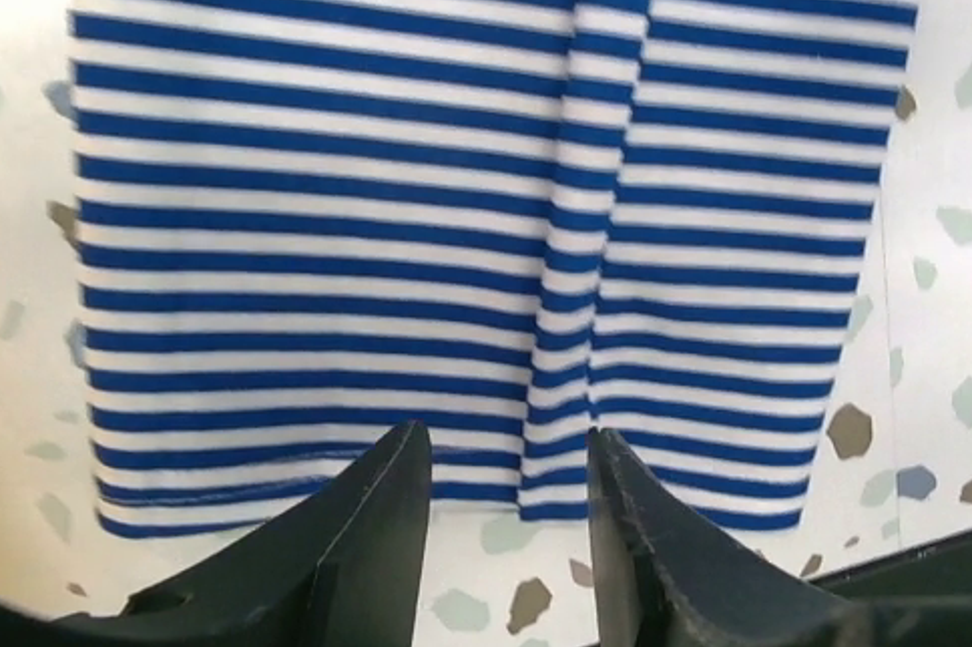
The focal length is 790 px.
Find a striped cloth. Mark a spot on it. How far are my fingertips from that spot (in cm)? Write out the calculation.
Where the fingertips would meet: pixel (505, 441), depth ≈ 14.8 cm
Striped cloth: pixel (484, 125), depth ≈ 18.8 cm
Forward = object depth − fingertip depth = 18.8 − 14.8 = 4.0 cm
Right of the fingertips ≈ -0.7 cm
Down from the fingertips ≈ -6.9 cm
Distance = √(forward² + right² + down²) = √(4.0² + (-0.7)² + (-6.9)²) = 8.0 cm
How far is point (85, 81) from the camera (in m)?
0.17
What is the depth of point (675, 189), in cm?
19.6
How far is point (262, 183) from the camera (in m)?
0.18
